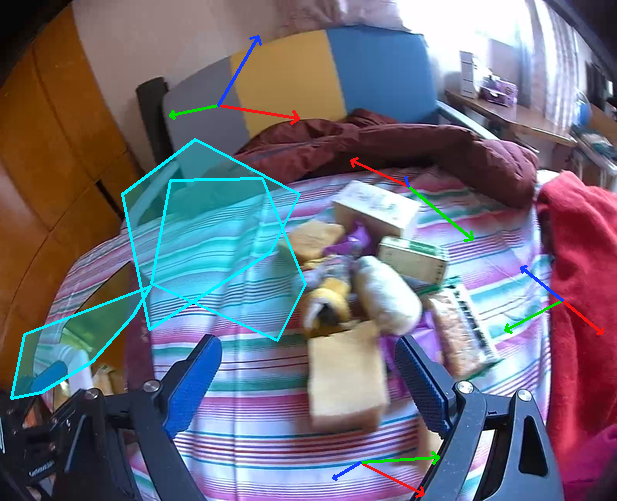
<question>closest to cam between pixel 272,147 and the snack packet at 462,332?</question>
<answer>The snack packet at 462,332 sits closer.</answer>
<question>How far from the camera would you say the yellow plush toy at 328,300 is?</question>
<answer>Looks like 19.2 cm.</answer>
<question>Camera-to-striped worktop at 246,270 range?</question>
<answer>The camera is 29.4 cm from the striped worktop at 246,270.</answer>
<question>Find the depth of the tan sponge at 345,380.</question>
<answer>Its depth is about 15.8 cm.</answer>
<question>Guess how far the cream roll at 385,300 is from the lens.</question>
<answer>The depth is 17.9 cm.</answer>
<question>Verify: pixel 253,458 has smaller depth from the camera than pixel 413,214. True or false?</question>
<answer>true</answer>
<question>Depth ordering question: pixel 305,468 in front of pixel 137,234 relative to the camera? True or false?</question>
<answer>true</answer>
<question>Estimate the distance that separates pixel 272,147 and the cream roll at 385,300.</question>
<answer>I get 34.9 cm.</answer>
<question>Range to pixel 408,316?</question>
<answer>It's roughly 17.0 cm from the lens.</answer>
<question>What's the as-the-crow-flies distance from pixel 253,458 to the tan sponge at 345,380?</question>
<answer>Somewhere around 11.4 cm.</answer>
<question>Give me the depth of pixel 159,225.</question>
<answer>It's about 46.5 cm away.</answer>
